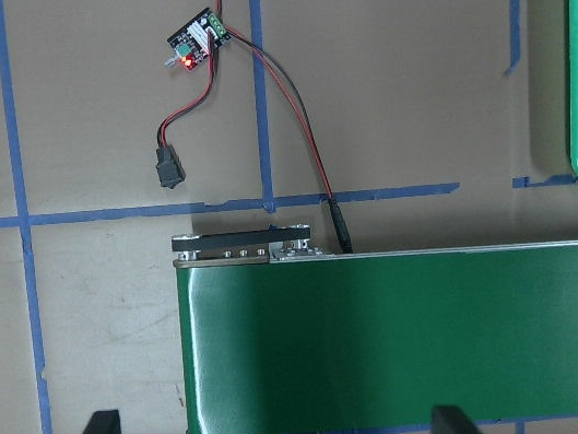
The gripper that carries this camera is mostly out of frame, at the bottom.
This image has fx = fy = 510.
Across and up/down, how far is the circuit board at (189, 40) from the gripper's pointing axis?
Left: 55mm, up: 203mm.

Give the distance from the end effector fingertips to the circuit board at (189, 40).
398mm.

